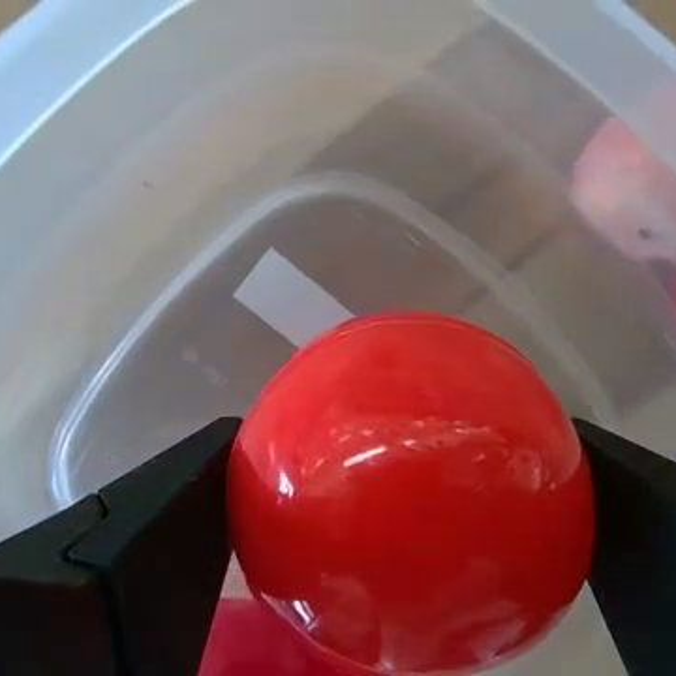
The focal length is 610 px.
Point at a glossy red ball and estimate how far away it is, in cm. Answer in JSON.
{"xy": [404, 492], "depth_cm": 7.4}
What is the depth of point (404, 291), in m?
0.13
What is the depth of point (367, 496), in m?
0.07
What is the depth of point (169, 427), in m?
0.14
